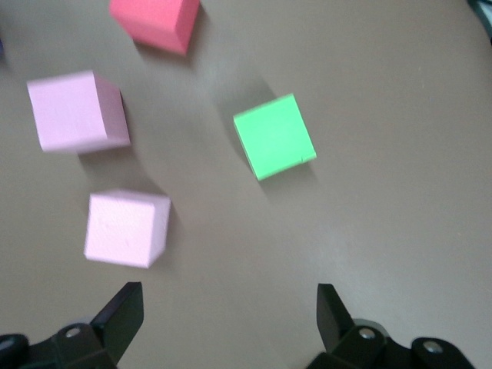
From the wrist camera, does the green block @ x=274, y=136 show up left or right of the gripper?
Right

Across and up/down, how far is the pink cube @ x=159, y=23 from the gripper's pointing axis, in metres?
0.070 m left, then 0.201 m up

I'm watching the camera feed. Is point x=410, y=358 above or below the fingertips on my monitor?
Below

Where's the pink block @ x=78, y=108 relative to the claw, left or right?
Left

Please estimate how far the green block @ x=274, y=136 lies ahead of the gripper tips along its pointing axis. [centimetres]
12.3 cm

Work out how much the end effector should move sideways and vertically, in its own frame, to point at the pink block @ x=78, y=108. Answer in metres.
0.147 m left, then 0.126 m up

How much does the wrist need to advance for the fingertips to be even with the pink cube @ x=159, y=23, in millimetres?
120 mm

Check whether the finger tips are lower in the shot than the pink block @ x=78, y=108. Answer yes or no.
Yes

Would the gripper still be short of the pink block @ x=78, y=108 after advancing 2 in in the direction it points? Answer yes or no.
Yes

